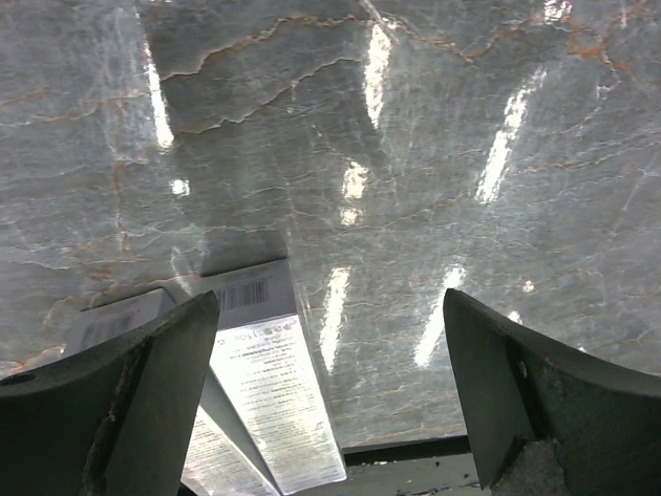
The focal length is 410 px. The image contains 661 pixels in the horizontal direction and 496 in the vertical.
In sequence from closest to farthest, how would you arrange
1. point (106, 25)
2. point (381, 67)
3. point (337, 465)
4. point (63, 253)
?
1. point (106, 25)
2. point (381, 67)
3. point (63, 253)
4. point (337, 465)

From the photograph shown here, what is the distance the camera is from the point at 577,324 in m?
0.27

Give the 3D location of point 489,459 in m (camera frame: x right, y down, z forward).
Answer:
(0.041, 0.055, 0.106)

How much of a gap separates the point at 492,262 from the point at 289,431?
0.14m

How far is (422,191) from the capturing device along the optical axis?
7.31 inches

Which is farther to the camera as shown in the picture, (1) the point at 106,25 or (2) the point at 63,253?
(2) the point at 63,253

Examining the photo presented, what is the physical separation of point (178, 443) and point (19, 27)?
0.13 metres

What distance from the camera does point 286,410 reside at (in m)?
0.21

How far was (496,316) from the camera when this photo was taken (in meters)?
0.11

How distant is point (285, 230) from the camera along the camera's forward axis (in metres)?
0.19

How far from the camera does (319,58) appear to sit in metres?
0.14

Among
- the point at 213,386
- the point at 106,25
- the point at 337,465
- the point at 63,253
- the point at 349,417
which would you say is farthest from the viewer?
the point at 349,417

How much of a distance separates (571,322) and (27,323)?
31.2 cm

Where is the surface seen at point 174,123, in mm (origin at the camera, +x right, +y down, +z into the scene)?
(-57, -46, 150)

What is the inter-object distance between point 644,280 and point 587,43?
169 mm

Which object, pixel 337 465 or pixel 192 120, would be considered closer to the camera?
pixel 192 120

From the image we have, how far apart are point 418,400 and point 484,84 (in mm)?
221

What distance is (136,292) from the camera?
0.20 m

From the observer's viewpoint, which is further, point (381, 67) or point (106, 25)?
point (381, 67)

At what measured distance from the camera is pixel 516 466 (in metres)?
0.09

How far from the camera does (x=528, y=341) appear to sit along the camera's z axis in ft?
0.31

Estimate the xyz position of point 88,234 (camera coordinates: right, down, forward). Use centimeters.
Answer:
(-10.1, -0.6, 17.2)

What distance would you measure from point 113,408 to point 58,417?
0.66 inches
